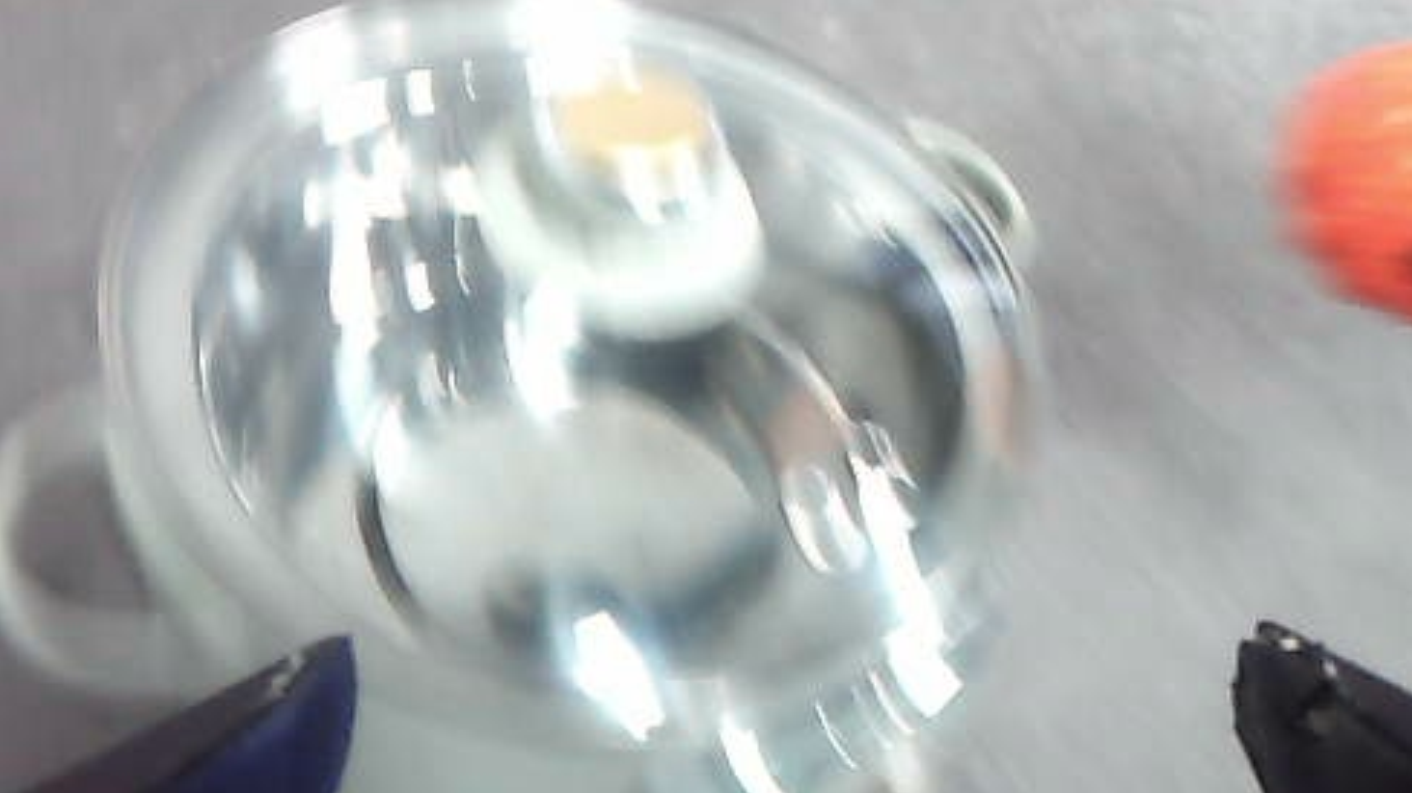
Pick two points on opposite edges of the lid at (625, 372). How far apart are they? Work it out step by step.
True span ≈ 23.6 cm
Endpoints: (110, 242), (1005, 469)
Span in the image = √((1005 − 110)² + (469 − 242)²) = 923 px
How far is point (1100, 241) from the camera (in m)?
0.627
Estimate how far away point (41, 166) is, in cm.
51.6
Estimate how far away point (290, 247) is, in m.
0.361
